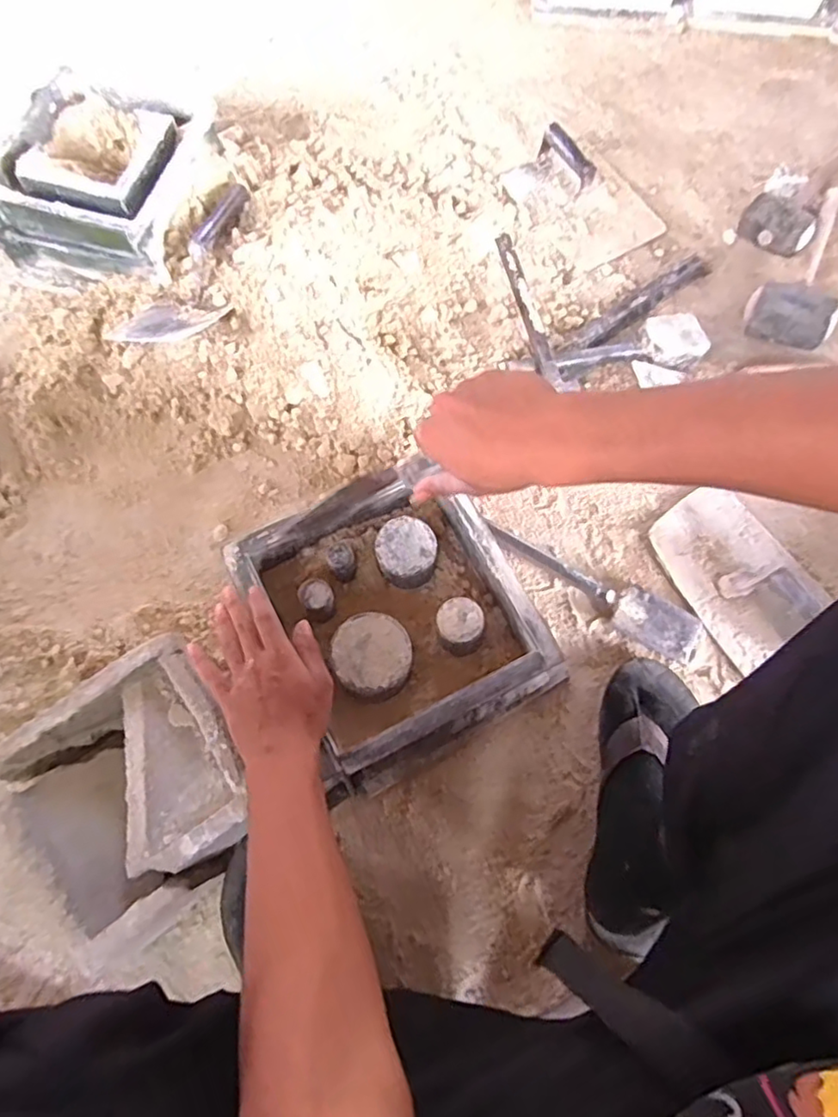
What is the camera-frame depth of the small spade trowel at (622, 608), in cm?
71.5
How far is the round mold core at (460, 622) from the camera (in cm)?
61.2
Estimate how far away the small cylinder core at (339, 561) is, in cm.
62.8
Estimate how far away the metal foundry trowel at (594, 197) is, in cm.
92.0
